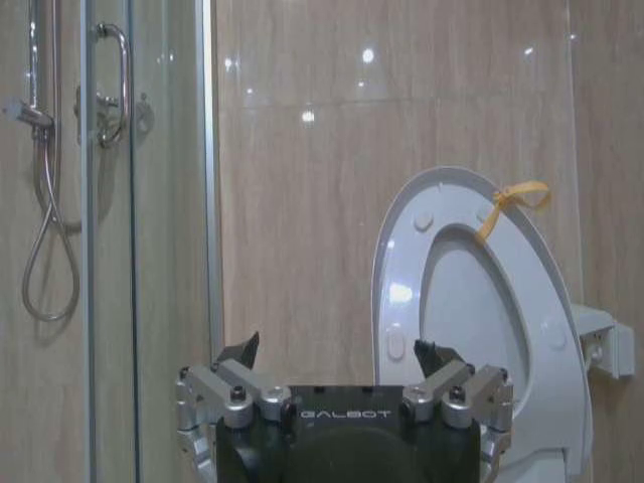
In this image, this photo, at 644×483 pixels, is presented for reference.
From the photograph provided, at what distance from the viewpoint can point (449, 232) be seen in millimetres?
707

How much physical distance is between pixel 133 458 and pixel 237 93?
2.531 ft

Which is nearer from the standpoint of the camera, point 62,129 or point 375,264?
point 375,264

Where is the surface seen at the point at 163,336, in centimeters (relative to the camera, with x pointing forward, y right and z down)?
(71.9, -35.5, 14.9)

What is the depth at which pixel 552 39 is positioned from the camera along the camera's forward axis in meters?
0.998

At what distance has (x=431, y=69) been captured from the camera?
99.7 cm

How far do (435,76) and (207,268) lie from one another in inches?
31.82

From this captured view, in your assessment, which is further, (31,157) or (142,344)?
(31,157)

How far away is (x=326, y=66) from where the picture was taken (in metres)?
1.003

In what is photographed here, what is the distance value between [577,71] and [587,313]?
0.542 metres

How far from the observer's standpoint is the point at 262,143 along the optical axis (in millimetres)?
1001

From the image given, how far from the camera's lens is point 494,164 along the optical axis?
3.281 feet

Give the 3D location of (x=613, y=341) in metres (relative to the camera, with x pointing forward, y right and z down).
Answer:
(0.855, 0.759, 0.188)

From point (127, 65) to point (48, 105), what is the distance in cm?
64.6

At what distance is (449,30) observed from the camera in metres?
1.001

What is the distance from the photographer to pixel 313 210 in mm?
998

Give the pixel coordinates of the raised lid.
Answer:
[468,303]
